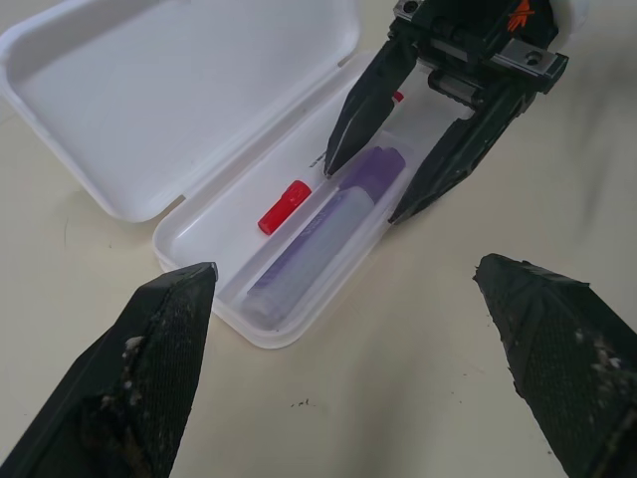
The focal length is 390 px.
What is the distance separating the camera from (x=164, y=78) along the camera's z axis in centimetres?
17.5

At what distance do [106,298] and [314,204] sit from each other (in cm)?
11.3

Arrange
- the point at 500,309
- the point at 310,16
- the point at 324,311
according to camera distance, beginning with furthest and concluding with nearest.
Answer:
the point at 310,16, the point at 324,311, the point at 500,309

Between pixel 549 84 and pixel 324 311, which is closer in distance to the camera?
pixel 549 84

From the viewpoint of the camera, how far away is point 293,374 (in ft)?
0.560

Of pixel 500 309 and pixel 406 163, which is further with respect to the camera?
pixel 406 163

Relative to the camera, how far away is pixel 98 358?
0.199 feet

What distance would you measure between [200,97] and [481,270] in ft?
0.516

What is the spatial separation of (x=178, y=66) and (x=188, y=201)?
66 millimetres

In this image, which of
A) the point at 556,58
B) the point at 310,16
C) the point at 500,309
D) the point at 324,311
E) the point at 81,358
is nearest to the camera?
the point at 81,358

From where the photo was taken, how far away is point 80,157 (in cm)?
16.0

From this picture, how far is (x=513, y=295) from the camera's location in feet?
0.283

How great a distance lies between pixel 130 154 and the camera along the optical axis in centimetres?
17.4

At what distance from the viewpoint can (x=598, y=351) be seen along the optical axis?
0.202 ft

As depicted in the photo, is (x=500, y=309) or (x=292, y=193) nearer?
(x=500, y=309)

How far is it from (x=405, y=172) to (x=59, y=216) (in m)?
0.190

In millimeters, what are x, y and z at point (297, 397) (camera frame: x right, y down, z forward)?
(-9, 66, 166)

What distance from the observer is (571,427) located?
6.7cm

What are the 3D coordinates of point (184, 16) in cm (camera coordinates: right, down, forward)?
(-5.9, -10.0, 17.2)

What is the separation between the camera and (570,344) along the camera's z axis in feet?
0.221

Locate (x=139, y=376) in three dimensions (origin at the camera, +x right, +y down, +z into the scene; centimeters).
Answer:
(-2.8, 2.1, 6.0)

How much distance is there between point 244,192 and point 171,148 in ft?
0.147

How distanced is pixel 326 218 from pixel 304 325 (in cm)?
5.7
